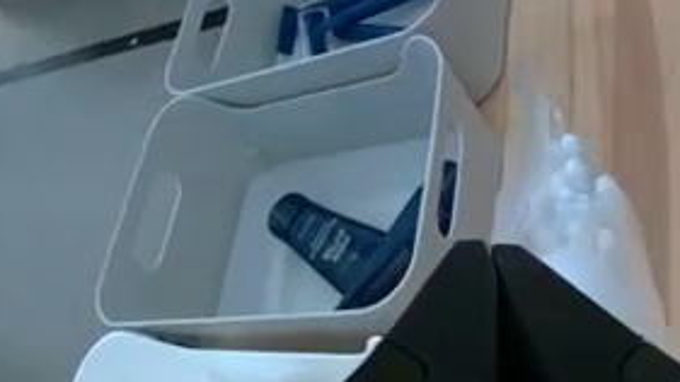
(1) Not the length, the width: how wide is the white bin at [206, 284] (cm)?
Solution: 21.6 cm
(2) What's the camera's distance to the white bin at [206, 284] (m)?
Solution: It's roughly 0.463 m from the lens.
